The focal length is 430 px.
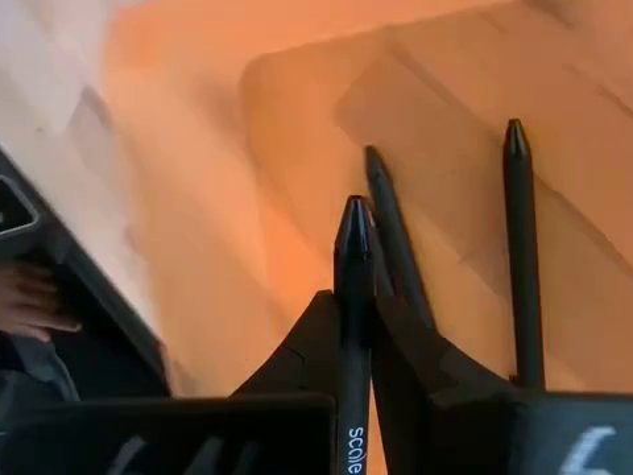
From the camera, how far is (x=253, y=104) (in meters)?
0.201

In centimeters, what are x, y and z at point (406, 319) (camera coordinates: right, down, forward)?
(1.9, 1.7, 8.8)

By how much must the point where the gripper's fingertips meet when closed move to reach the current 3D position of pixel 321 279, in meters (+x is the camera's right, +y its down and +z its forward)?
(-0.008, 0.002, 0.101)

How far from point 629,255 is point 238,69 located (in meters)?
0.178

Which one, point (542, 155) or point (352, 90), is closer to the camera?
point (542, 155)

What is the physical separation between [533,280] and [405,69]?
9.6 centimetres

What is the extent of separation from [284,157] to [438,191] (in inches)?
2.87

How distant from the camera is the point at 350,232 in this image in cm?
10.0

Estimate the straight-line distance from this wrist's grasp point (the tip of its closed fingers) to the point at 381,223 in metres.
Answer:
0.081

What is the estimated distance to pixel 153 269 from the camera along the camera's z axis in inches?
10.34

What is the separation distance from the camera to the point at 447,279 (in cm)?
18.2

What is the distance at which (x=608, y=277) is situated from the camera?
0.158 metres

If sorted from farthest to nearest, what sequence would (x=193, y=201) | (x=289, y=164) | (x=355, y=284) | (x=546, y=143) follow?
(x=193, y=201), (x=289, y=164), (x=546, y=143), (x=355, y=284)

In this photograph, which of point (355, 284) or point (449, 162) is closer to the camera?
point (355, 284)

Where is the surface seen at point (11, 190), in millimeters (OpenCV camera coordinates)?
(-196, -30, 271)

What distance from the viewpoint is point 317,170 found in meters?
0.196

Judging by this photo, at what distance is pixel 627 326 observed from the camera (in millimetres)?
159

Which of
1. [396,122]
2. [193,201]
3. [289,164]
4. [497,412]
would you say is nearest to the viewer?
[497,412]

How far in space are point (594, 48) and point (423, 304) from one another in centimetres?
11.2

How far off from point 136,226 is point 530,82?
22.0cm

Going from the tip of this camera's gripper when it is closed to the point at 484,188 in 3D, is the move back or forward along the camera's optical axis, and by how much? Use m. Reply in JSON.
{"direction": "forward", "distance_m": 0.057}

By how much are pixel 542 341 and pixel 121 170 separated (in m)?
0.236

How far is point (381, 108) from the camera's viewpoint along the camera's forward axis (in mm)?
175

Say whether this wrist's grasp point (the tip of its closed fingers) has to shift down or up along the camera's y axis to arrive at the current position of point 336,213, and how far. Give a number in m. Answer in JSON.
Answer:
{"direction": "up", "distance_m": 0.030}

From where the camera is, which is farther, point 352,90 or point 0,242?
point 0,242

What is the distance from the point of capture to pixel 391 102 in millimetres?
173

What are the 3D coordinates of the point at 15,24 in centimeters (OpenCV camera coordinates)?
(-18.5, -13.1, 25.9)
